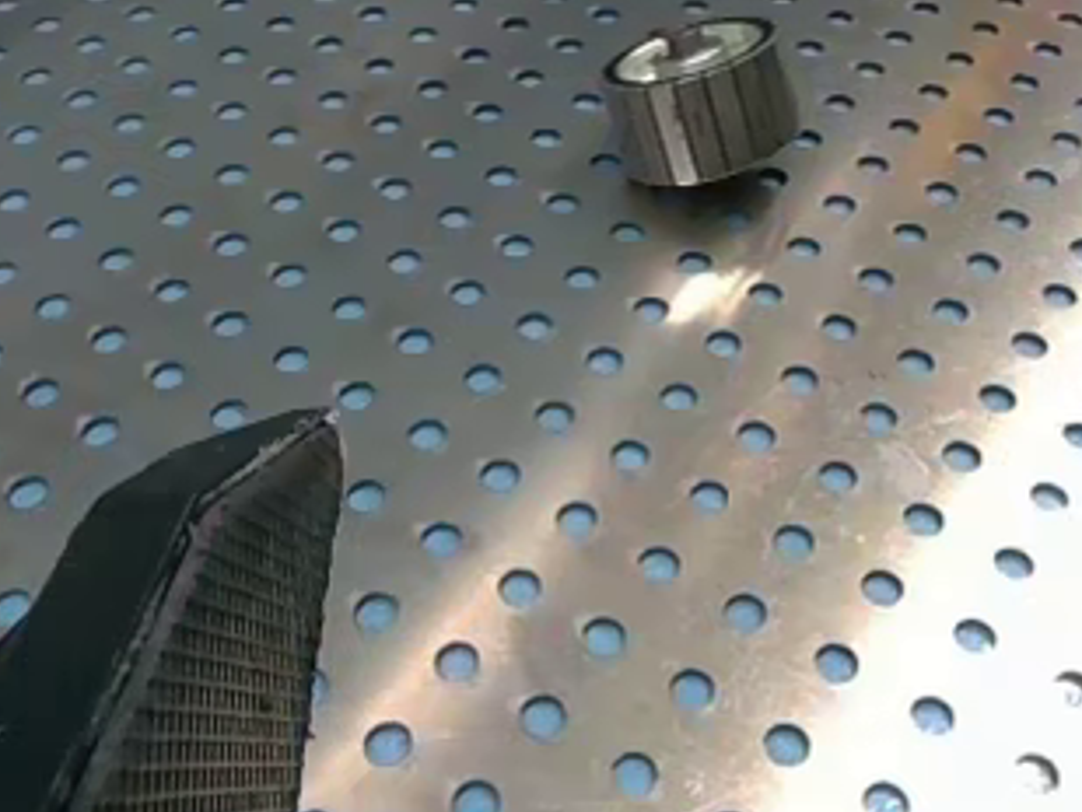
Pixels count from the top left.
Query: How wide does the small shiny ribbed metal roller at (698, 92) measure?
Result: roughly 3.3 cm
